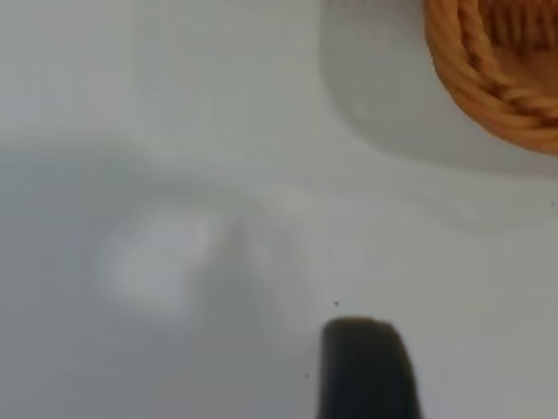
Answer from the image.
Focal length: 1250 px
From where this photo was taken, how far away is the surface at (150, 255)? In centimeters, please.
about 40.7 cm

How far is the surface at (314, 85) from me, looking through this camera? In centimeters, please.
about 41.5 cm

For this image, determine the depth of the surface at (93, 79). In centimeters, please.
about 40.4 cm

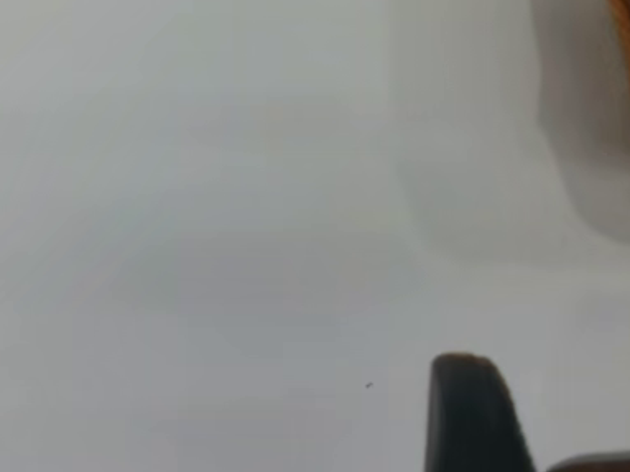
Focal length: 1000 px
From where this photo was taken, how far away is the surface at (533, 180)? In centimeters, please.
about 53.4 cm

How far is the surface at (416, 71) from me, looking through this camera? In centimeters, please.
about 56.1 cm

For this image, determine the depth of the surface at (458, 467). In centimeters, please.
about 9.9 cm

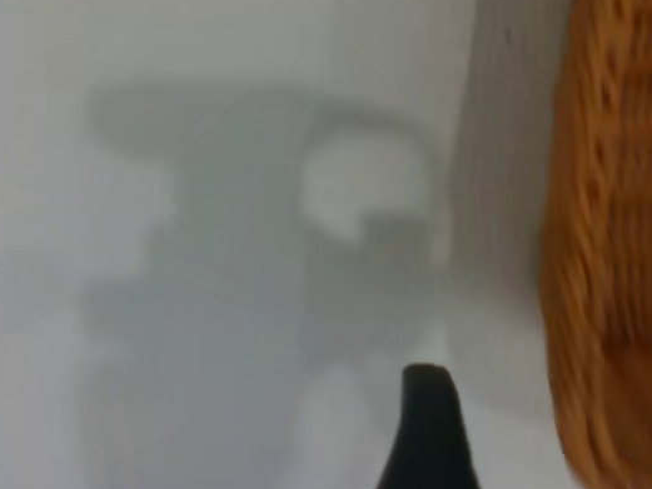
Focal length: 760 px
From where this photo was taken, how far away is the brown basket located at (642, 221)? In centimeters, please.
about 31.9 cm

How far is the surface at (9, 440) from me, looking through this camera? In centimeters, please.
about 31.8 cm

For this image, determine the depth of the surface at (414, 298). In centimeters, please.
about 33.1 cm

